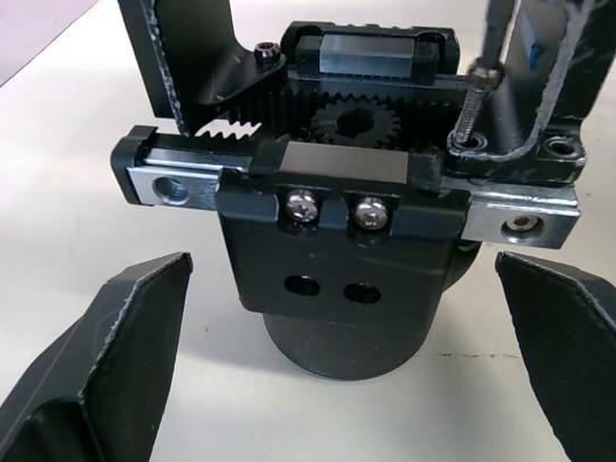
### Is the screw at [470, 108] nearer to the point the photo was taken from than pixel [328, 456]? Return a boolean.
true

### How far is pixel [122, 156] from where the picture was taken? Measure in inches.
3.2 in

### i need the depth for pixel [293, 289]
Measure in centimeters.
8.3 cm

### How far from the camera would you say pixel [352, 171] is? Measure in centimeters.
7.1 cm

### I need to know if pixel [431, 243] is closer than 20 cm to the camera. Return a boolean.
true

